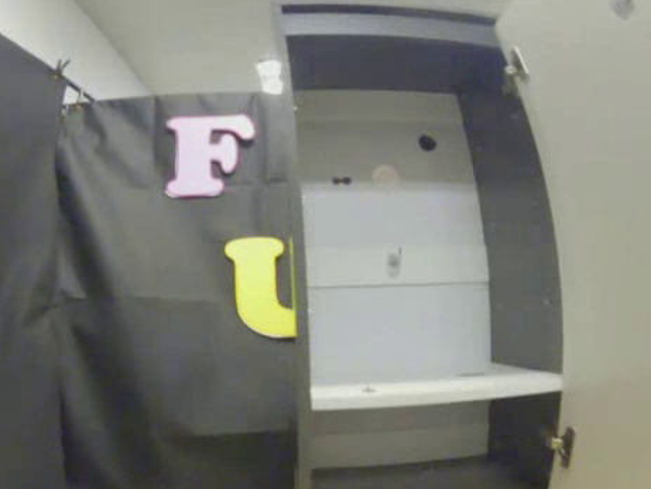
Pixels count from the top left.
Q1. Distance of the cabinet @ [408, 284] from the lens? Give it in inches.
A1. Approximately 32.5in.

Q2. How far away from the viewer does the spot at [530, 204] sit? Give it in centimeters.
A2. Approximately 65.7cm.

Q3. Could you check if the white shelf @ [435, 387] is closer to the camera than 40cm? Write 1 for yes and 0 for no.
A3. 0

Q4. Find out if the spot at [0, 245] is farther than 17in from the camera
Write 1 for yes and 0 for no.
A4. 1

